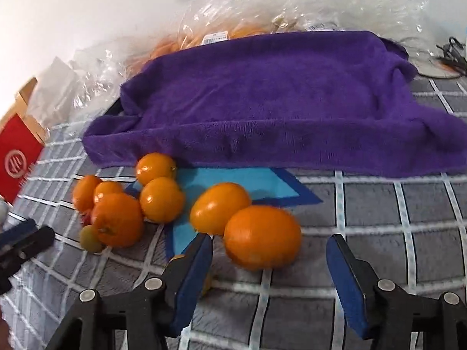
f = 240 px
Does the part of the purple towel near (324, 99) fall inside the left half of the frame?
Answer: no
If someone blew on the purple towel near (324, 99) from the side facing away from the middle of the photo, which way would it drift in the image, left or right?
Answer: left
